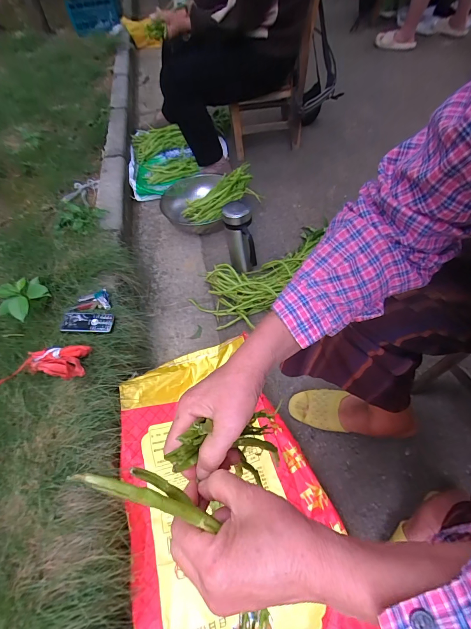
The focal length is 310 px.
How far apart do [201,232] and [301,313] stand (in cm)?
90.7

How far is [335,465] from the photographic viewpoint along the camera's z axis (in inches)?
26.99

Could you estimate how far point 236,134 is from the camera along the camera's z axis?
1336mm

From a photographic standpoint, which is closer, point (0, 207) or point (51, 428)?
point (51, 428)

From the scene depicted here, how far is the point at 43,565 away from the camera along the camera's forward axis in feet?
1.664

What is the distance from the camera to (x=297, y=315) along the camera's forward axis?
0.318m

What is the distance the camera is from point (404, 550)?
213 mm

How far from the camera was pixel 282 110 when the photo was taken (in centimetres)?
134.4

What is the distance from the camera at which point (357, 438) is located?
27.85 inches

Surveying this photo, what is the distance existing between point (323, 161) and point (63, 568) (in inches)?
59.96

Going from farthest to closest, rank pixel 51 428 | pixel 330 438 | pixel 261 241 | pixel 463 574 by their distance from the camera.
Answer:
pixel 261 241
pixel 330 438
pixel 51 428
pixel 463 574

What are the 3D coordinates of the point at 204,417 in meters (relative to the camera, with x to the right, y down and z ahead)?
(-0.029, 0.098, 0.294)

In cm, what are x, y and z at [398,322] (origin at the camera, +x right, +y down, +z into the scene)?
(20.5, 1.0, 39.0)

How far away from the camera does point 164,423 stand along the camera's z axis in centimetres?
73.7

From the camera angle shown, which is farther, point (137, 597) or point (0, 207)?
point (0, 207)

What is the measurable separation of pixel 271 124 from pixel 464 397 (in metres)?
1.297

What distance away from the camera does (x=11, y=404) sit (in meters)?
0.733

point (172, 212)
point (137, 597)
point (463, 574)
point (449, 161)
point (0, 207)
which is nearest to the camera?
point (463, 574)

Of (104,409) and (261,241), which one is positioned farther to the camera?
(261,241)

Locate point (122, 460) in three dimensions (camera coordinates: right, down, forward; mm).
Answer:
(-237, 305, 649)

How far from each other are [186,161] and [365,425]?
52.95 inches

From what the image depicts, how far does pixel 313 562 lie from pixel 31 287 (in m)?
0.913

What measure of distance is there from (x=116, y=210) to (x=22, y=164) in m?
0.785
